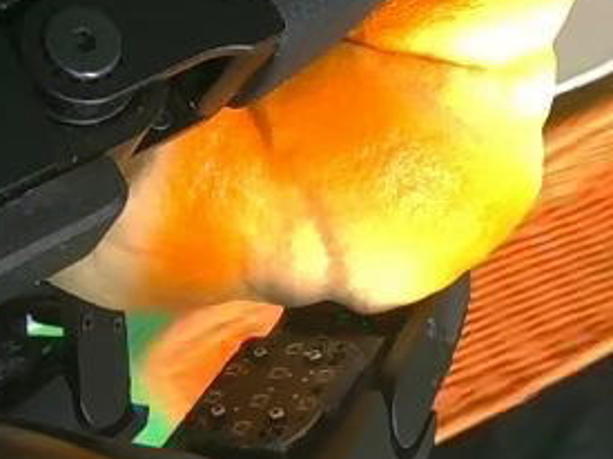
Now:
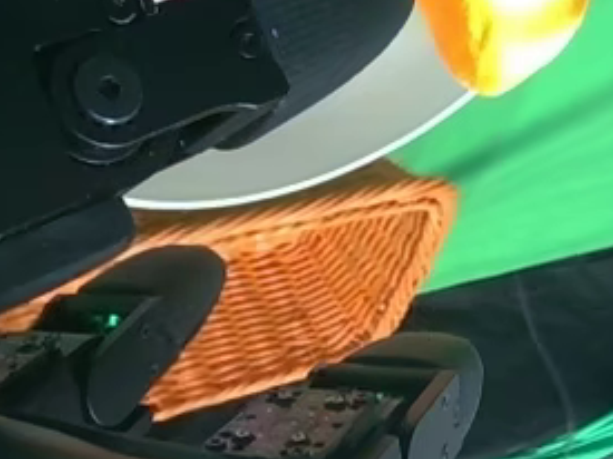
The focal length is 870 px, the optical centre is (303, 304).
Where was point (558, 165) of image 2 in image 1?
out of view
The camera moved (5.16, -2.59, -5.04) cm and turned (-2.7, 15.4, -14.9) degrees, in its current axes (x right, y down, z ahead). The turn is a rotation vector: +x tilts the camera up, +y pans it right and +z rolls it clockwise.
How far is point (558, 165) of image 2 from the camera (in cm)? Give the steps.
Match in image 1: out of view, so can't triangulate
Depth ≈ 57.7 cm
